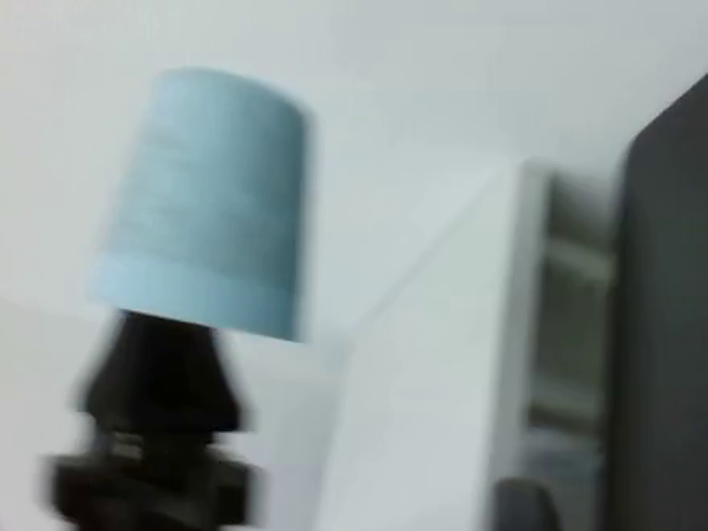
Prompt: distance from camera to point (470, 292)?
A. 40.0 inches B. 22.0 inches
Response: A

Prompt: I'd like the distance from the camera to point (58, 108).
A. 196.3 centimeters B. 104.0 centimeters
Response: B

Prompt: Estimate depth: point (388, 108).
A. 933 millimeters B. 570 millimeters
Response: A

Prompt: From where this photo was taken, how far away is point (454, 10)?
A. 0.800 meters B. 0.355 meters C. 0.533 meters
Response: A

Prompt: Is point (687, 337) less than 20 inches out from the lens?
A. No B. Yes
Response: A

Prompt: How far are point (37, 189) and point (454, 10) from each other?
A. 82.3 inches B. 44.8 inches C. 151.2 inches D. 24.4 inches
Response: D

